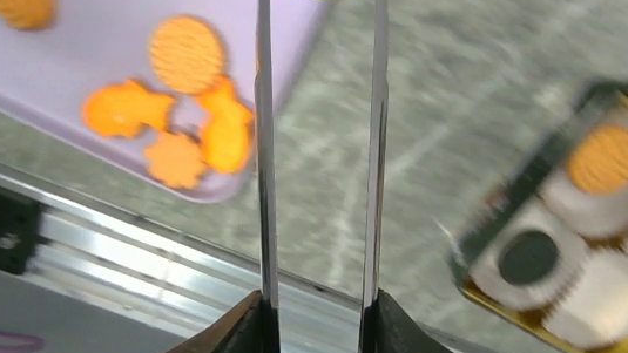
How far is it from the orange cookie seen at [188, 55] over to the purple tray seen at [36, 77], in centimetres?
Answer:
approx. 11.2 centimetres
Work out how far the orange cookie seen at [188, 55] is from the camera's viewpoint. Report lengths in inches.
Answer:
approx. 11.7 inches
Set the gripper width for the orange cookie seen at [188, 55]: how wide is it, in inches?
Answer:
approx. 1.9 inches
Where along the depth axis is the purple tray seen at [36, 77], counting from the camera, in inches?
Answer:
approx. 12.4 inches
